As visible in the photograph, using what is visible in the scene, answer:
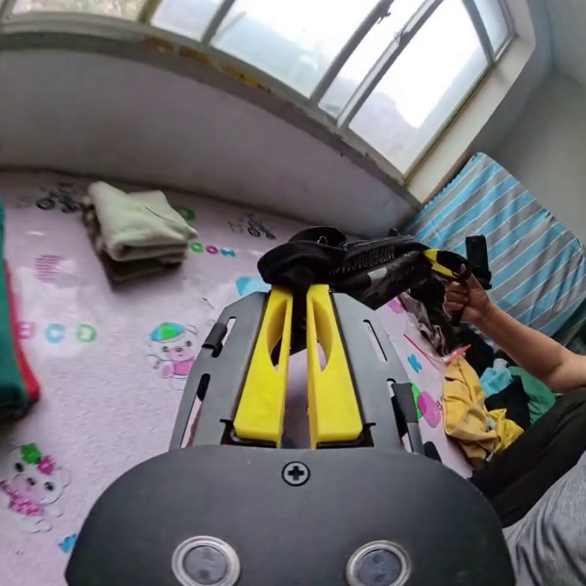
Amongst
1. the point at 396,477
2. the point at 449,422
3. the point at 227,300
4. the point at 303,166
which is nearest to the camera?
the point at 396,477

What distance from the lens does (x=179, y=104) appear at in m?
0.622

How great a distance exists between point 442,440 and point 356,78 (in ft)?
5.950

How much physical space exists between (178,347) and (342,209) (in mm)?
1250

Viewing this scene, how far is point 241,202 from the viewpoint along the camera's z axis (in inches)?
42.11

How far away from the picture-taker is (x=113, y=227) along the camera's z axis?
43.0cm

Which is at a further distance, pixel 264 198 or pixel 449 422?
pixel 264 198

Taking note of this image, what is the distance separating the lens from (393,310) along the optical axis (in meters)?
1.192

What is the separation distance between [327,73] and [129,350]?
1498 millimetres

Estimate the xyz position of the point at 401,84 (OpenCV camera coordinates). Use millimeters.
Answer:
(723, -1365, 1179)

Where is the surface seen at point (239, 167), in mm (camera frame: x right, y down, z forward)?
(-220, -521, 930)

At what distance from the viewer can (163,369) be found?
1.448ft

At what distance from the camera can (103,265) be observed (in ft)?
1.644

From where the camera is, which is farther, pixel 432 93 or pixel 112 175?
pixel 432 93

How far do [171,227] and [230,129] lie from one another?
19.86 inches

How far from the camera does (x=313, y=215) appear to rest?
1354mm

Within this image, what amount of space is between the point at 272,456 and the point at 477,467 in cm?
116.7

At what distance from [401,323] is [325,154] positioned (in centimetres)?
89.3

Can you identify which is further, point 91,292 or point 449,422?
point 449,422

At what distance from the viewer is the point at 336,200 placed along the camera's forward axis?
1344mm

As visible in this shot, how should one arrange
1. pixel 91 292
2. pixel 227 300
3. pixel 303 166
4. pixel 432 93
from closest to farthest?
pixel 91 292, pixel 227 300, pixel 303 166, pixel 432 93

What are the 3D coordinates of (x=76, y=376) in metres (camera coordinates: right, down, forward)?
(-0.393, 0.153, 0.328)

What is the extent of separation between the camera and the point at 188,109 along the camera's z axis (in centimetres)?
65.2
